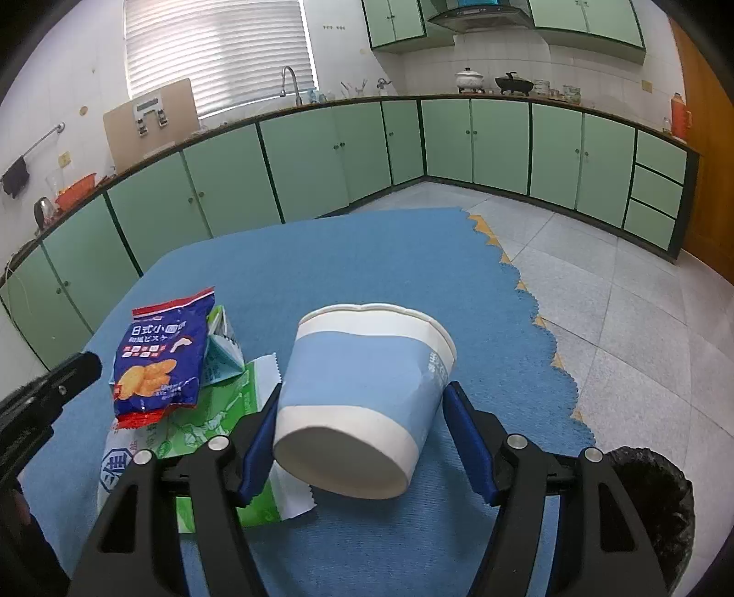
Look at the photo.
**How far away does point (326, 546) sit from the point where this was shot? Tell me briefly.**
Maybe 93 mm.

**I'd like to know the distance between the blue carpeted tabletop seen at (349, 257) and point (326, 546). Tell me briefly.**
Estimated: 249 mm.

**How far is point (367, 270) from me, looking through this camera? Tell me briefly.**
The depth is 259 mm.

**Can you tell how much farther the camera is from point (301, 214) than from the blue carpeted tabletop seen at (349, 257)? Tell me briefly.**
Depth difference is 1329 mm.

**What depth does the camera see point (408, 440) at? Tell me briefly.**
Somewhere near 86 mm.

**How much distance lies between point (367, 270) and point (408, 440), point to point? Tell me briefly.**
roughly 191 mm

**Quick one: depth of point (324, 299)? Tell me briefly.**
Depth: 236 mm.

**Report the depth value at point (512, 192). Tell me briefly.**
Approximately 1707 mm.

